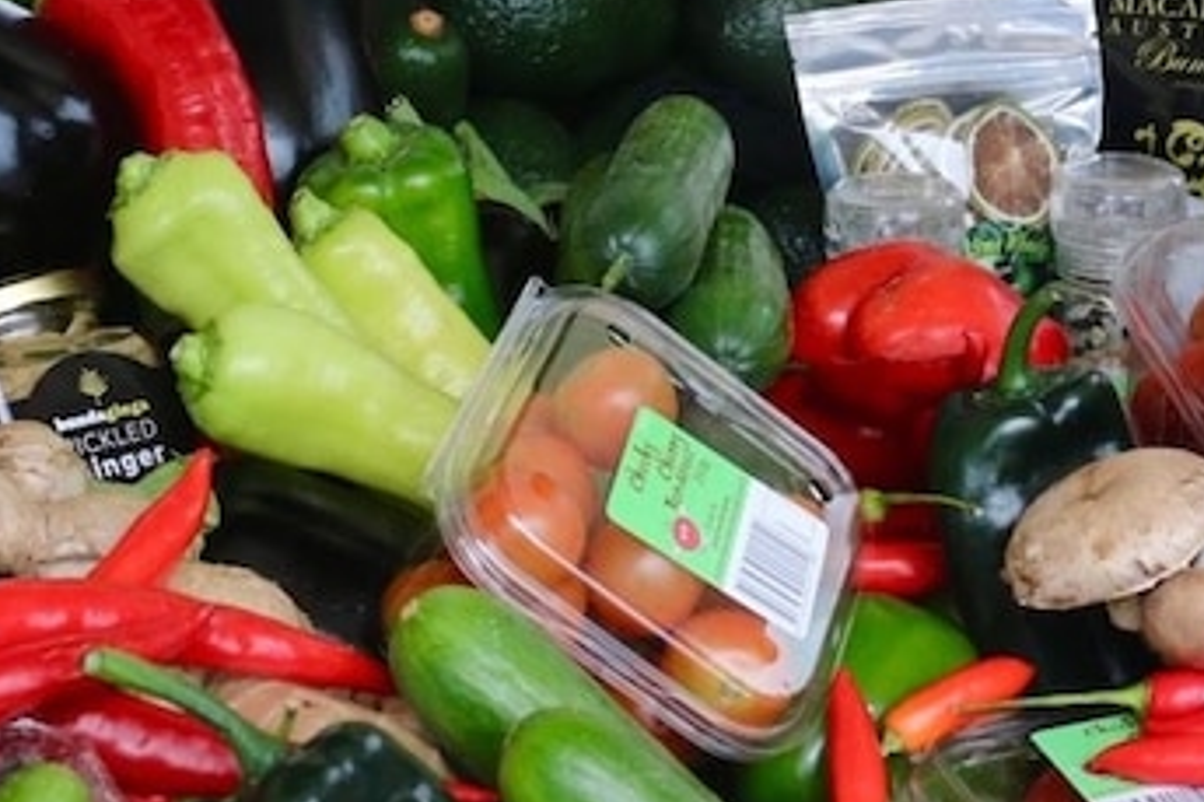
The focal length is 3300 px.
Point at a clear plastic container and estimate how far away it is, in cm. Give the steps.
Location: (652, 520)
Edge pixels: (498, 341), (817, 709)
Span in the image = sqrt((817 - 498)^2 + (709 - 341)^2) = 487 px
Actual span ≈ 14.7 cm
Depth = focal length * actual span / span in the image = 3300 * 14.7 / 487 = 99.6 cm
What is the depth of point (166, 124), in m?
1.134
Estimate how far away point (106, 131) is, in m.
1.117
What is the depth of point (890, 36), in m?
1.281
